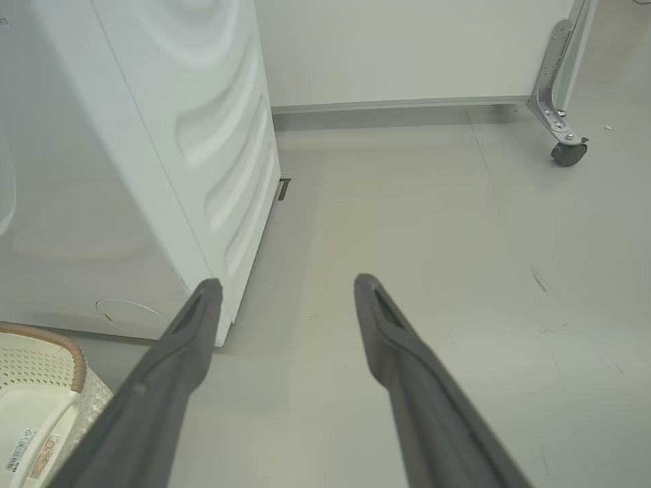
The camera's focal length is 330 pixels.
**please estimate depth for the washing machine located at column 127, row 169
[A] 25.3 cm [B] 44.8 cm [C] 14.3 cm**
A

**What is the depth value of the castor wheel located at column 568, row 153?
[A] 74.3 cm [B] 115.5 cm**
A

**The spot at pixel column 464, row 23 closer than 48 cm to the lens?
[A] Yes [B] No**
B

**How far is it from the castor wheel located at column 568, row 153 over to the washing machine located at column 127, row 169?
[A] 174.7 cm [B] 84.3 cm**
B

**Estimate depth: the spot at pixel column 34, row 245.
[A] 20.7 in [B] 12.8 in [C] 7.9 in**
B

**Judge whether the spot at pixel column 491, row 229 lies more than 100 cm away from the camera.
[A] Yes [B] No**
B

